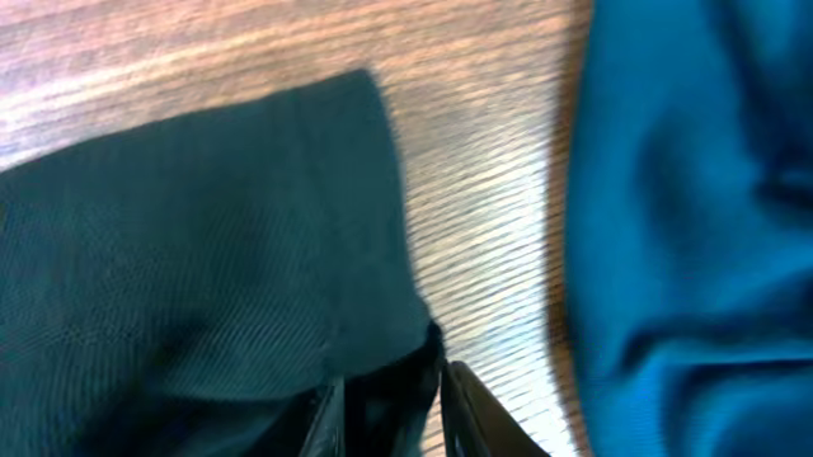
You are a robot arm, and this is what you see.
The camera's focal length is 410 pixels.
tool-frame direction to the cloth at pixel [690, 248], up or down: Up.
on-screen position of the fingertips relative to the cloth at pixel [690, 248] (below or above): Below.
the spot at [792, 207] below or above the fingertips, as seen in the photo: Above.
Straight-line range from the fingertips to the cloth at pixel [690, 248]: 79 millimeters.
